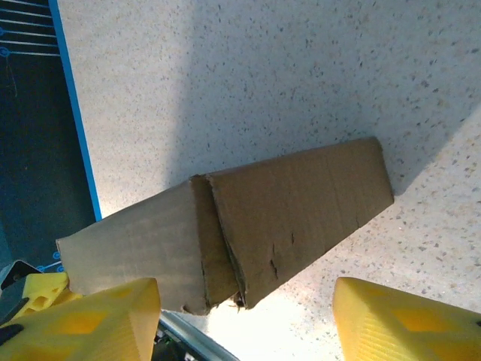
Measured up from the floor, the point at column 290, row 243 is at 12.4 cm.
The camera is 22.3 cm above the floor.
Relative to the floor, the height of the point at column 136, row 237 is 16.3 cm.
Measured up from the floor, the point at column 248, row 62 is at 0.0 cm.
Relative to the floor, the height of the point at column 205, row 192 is 15.7 cm.
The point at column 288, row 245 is 12.6 cm above the floor.
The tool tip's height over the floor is 16.6 cm.
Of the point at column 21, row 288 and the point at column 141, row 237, the point at column 141, row 237 is lower.
